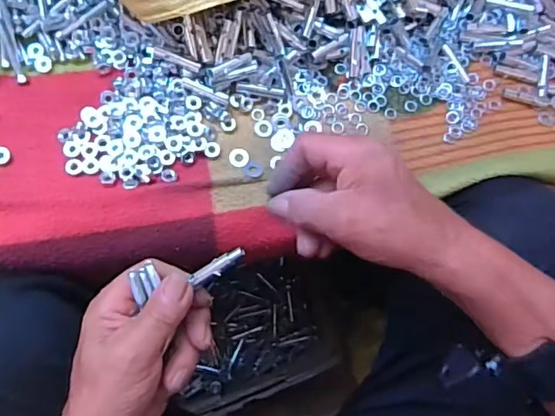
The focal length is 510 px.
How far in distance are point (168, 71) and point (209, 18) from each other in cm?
6.0

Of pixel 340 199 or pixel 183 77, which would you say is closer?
pixel 340 199

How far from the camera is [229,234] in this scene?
446mm

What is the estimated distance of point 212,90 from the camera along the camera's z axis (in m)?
0.461

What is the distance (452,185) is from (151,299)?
11.13 inches

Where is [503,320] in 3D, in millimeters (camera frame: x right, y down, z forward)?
(143, 70, 330)

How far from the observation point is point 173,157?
44.8 centimetres

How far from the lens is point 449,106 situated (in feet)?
1.618

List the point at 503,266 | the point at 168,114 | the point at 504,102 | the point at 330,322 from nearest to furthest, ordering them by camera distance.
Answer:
the point at 503,266 → the point at 168,114 → the point at 504,102 → the point at 330,322

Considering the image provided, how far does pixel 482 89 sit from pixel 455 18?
0.254ft

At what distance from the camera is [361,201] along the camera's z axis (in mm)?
340

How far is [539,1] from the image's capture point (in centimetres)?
50.4

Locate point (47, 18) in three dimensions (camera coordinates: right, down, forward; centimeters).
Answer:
(-20.4, -16.9, 43.9)

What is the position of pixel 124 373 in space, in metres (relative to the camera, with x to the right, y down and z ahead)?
(-0.097, 0.104, 0.324)

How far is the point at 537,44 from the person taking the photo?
0.506 meters

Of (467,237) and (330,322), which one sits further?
(330,322)

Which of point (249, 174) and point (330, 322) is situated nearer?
point (249, 174)

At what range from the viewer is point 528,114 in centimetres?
50.0

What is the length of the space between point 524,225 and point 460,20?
21.3 centimetres

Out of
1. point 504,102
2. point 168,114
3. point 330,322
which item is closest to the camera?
point 168,114

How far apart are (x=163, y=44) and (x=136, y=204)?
0.144 m

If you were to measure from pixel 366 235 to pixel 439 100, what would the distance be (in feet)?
0.725

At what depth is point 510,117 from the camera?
497 millimetres
